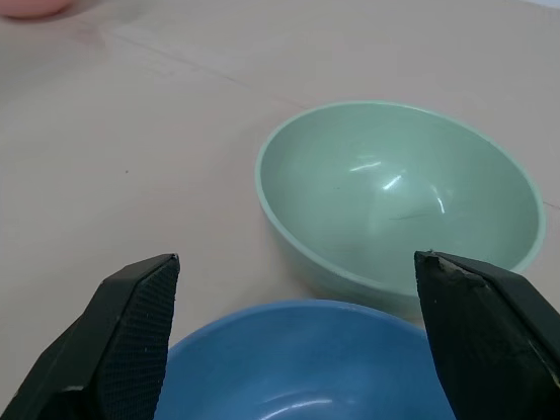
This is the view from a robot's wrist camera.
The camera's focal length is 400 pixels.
How far is the surface at <157, 245> to the surface at <329, 266>?
=> 0.119 m
How far is the surface at <124, 189> to the surface at <319, 388>?
=> 0.175 m
How far is the surface at <139, 46> to the surface at <303, 334>?
=> 0.359 m
the depth at the surface at <157, 245>?
=> 0.228 m
At what distance from the camera does the surface at <124, 189> appear?
=> 0.257 m
how far away is the surface at <139, 46> from the camera in this shot
=> 0.400 m
Can you tell if the surface at <257, 265> is closer to the camera than the surface at <303, 334>?
=> no
